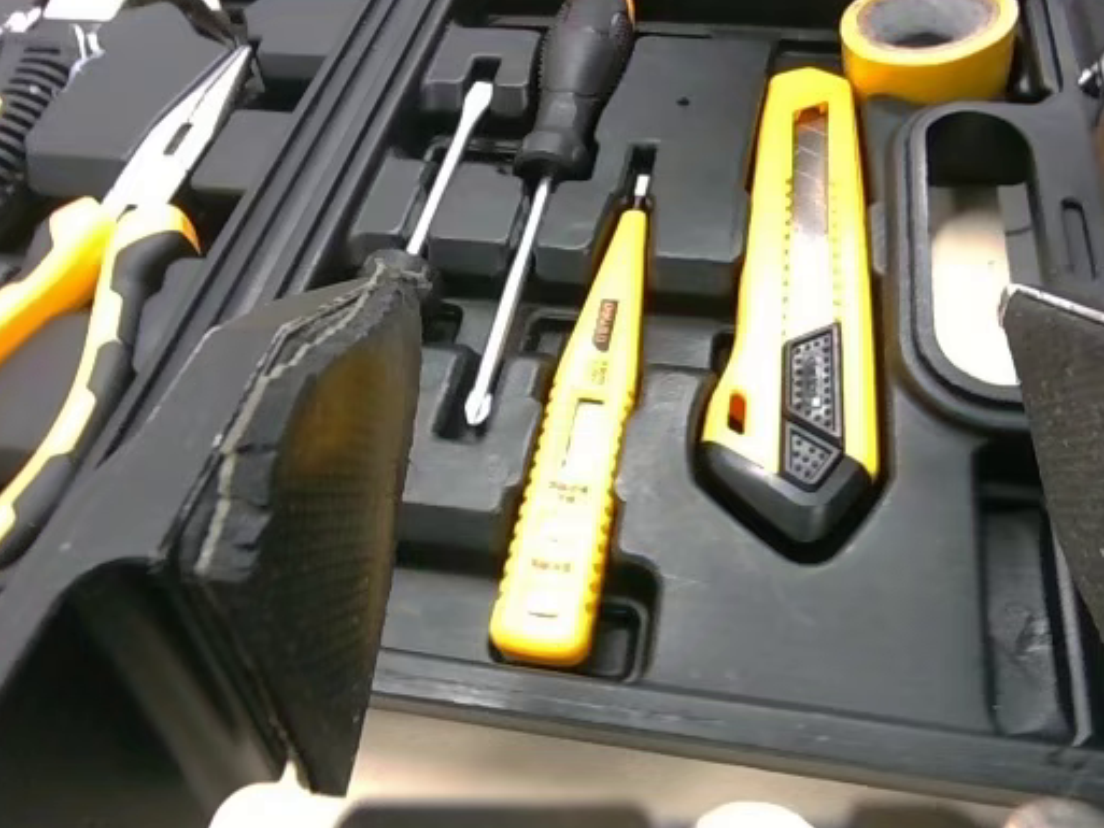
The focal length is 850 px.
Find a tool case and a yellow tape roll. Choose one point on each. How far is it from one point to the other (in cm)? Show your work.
Tool case: at (233, 573), depth ≈ 5.6 cm
Yellow tape roll: at (926, 35), depth ≈ 23.4 cm
Gap in the image plane ≈ 14.7 cm
Depth gap = 23.4 - 5.6 = 17.8 cm
Distance = sqrt(gap in the image plane^2 + depth gap^2) = sqrt(14.7^2 + 17.8^2) = 23.1 cm
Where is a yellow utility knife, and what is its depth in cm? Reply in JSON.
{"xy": [793, 422], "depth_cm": 17.0}
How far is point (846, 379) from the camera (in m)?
0.176
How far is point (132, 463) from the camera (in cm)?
5.9
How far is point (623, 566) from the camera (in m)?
0.157
